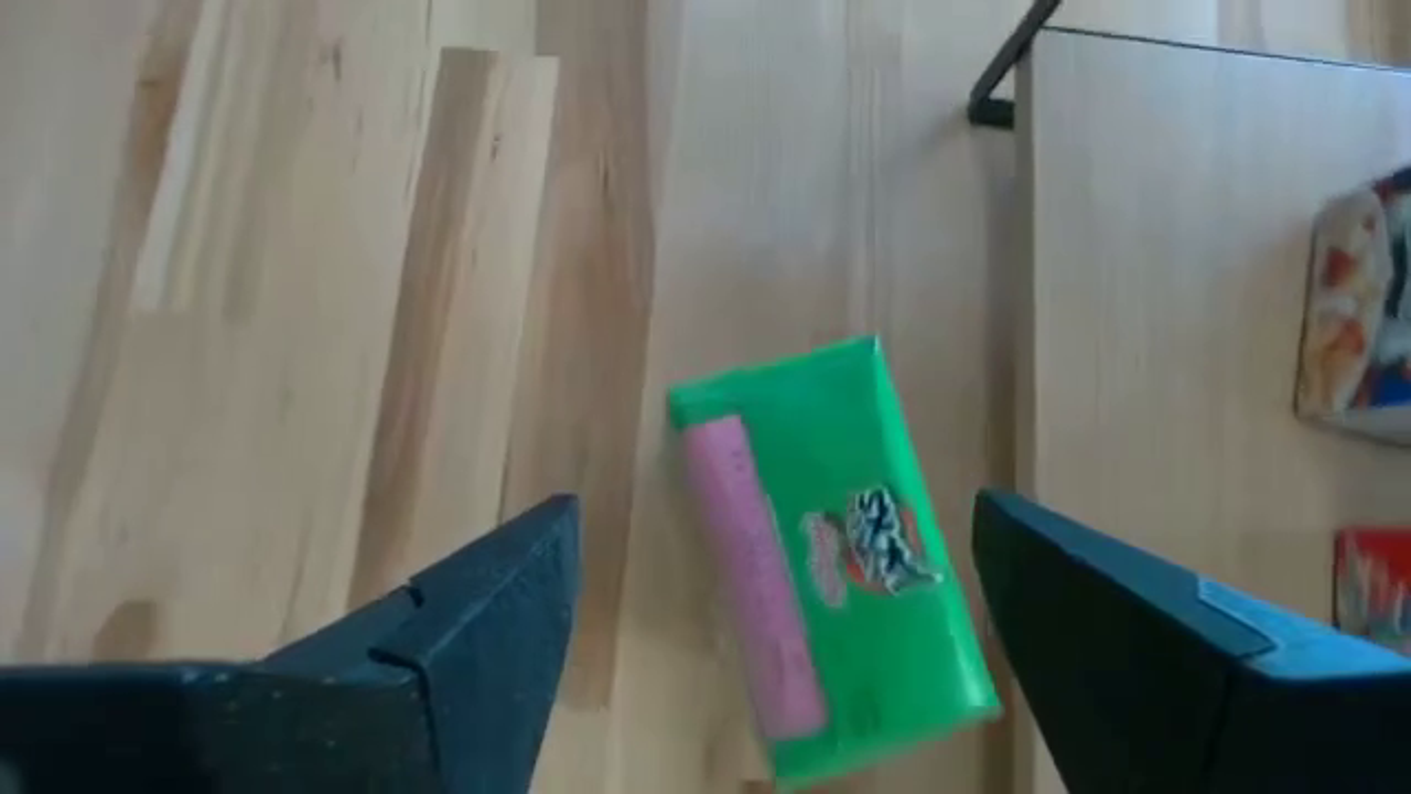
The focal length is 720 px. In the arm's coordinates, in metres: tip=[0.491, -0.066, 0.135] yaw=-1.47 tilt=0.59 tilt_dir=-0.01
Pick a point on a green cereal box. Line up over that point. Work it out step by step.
Green cereal box: at (834, 559)
Where the gripper would land: (756, 531)
Error right in the picture: about 0.016 m
Error up in the picture: about -0.006 m
Picture right, in the arm's axes = (cos(yaw), sin(yaw)) = (cos(-1.47), sin(-1.47)) = (0.101, -0.995)
Picture up, in the arm's axes = (-sin(yaw), cos(yaw)) = (0.995, 0.101)
Move = error right * picture right + error up * picture up = 0.016 * (0.101, -0.995) + (-0.006) * (0.995, 0.101) = (-0.004, -0.017) m
Goal = tip + move = (0.491, -0.066) + (-0.004, -0.017) = (0.487, -0.083) m
Length of the move = sqrt((-0.004)^2 + (-0.017)^2) = 0.017 m
Lined up before moving (within 0.02 m)? 0.017 < 0.02, so yes
